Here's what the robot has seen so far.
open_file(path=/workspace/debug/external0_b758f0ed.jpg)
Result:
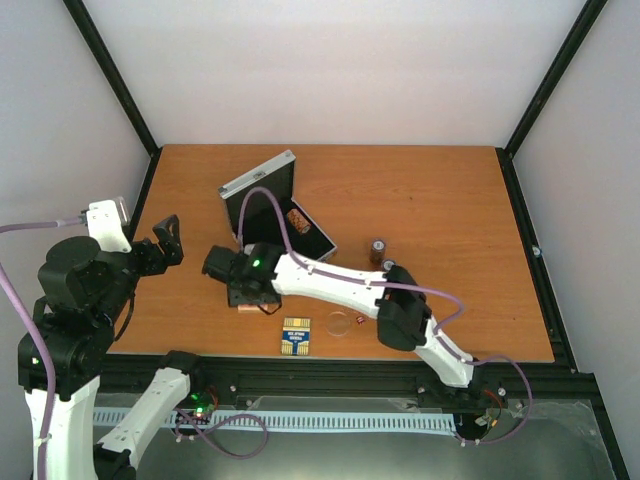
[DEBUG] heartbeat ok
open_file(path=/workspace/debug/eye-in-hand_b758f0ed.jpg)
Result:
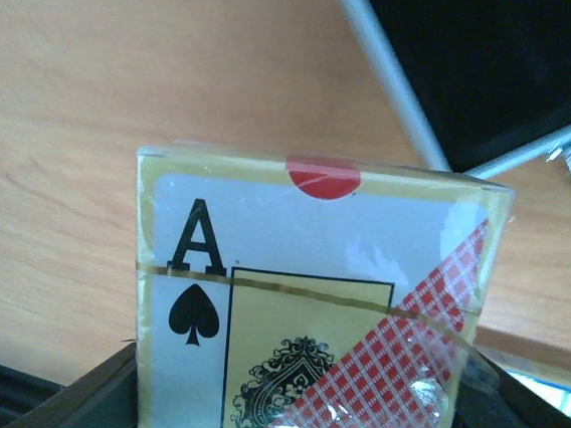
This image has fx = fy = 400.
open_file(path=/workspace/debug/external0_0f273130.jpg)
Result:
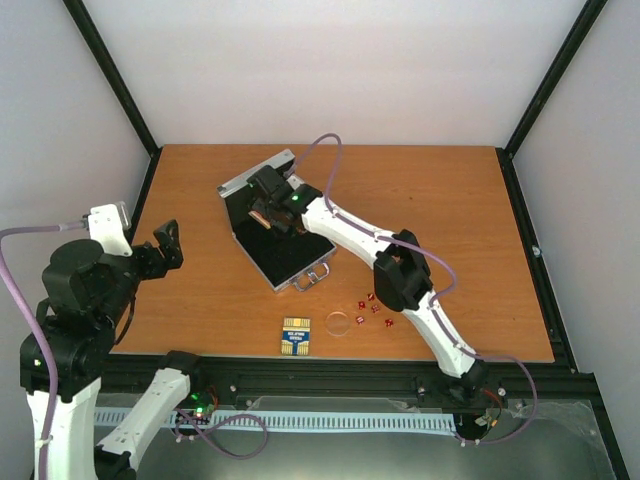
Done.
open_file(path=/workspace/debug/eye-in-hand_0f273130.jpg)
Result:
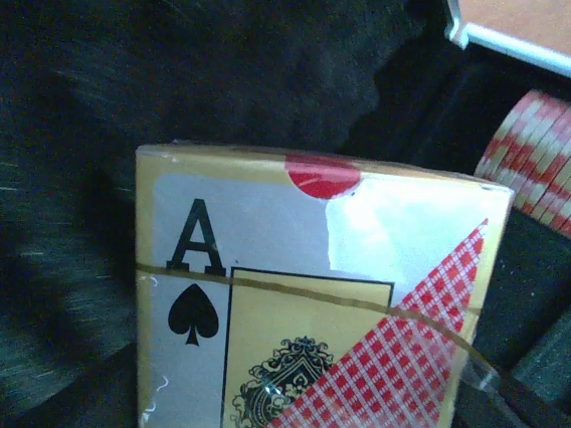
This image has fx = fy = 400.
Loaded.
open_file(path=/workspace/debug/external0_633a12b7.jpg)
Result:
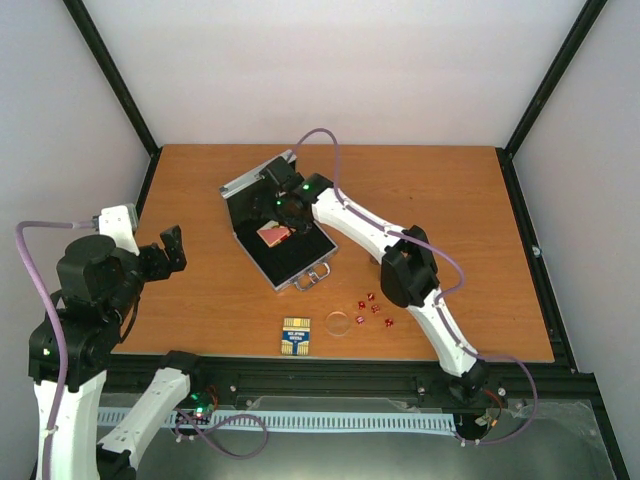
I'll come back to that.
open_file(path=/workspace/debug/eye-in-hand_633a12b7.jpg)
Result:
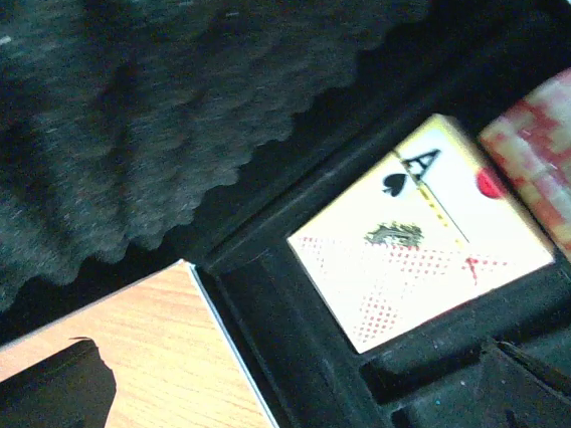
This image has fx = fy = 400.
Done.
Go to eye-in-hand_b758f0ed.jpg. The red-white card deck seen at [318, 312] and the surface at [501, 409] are 3 centimetres apart.
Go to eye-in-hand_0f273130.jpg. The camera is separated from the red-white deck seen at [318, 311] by 7 centimetres.
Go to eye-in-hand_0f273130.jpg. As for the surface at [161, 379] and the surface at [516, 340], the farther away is the surface at [516, 340].
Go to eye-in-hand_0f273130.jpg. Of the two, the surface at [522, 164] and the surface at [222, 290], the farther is the surface at [522, 164].
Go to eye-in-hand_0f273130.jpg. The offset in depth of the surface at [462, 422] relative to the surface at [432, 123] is -9 centimetres.
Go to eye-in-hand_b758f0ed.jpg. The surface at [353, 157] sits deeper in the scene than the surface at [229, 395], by 12 centimetres.
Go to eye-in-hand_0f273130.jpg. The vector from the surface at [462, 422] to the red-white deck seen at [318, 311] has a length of 3 centimetres.
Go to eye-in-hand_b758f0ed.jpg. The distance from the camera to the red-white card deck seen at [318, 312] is 7 centimetres.
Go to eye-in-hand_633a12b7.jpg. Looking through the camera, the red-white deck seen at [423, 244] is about 16 centimetres away.
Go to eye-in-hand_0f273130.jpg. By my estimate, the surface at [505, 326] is 16 centimetres from the camera.
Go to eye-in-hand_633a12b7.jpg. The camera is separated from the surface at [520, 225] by 15 centimetres.
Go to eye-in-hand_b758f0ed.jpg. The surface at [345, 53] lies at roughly 18 centimetres from the camera.
